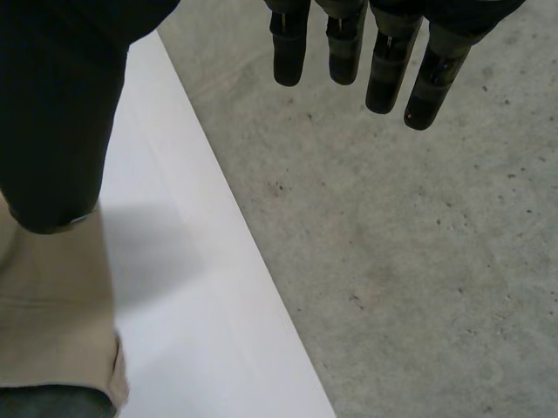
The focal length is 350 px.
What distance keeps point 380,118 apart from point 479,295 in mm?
281

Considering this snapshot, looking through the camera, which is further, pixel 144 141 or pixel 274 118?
pixel 274 118

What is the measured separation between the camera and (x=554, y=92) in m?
0.43

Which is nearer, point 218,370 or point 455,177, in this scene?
point 218,370

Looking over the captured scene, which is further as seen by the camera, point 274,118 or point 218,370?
point 274,118

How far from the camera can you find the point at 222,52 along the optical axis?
56.1cm

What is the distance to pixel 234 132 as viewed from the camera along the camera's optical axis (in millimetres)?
562

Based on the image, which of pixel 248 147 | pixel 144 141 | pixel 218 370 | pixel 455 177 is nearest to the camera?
pixel 218 370

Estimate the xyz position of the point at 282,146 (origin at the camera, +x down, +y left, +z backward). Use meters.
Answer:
(-0.093, -0.011, -0.539)

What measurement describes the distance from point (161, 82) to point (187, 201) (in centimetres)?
21.4

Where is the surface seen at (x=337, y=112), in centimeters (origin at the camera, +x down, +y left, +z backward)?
(-13.9, -9.2, -51.1)

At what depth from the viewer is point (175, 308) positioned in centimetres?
31.2

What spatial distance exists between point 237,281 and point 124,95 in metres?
0.26

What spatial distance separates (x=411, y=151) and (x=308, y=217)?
6.99 inches

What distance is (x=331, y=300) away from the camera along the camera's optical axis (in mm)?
527

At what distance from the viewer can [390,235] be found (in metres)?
0.50

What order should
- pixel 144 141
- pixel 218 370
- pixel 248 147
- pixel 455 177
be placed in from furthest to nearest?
1. pixel 248 147
2. pixel 455 177
3. pixel 144 141
4. pixel 218 370

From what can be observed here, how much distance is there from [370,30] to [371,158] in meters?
0.18

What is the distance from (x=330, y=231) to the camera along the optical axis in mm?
523

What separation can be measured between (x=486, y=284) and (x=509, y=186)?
135mm

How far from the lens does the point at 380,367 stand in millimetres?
510

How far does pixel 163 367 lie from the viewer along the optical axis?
0.27 metres

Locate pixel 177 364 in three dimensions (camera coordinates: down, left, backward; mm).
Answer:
(131, 82, -283)
